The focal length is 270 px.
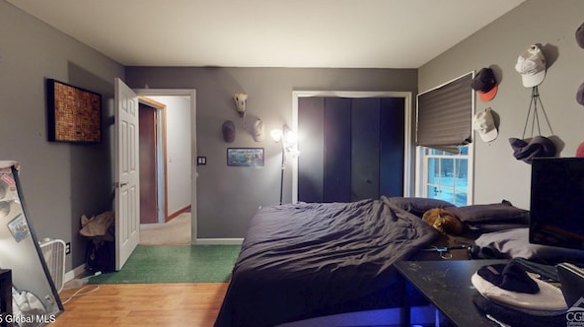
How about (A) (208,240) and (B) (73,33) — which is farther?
(A) (208,240)

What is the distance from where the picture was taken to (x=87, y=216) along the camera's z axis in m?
2.92

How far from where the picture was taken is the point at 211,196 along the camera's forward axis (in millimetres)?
3730

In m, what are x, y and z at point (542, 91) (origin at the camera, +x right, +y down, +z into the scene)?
(1.77, -0.52, 1.95)

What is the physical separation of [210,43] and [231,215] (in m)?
2.19

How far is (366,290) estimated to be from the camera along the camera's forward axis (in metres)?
1.36

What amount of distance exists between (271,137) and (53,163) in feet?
7.63

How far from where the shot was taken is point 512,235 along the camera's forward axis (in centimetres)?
154

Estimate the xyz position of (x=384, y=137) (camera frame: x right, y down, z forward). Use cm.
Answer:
(127, -36, 376)

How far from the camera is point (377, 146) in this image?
12.3 feet

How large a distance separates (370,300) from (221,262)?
2189mm

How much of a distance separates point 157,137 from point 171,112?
57 centimetres

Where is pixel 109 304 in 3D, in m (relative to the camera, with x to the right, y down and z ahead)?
(-1.54, 1.18, 2.26)

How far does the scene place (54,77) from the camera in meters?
2.42

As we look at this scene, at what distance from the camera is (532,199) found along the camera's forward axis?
1253mm

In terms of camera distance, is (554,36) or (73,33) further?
(73,33)

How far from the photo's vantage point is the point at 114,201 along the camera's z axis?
10.1ft

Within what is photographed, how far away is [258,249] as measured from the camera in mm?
1641

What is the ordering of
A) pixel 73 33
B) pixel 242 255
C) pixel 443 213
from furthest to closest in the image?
pixel 73 33 > pixel 443 213 > pixel 242 255

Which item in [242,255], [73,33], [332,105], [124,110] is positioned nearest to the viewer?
[242,255]

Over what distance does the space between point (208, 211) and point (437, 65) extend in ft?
11.4

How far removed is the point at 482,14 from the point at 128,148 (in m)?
3.82

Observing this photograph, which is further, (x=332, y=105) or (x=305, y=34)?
(x=332, y=105)
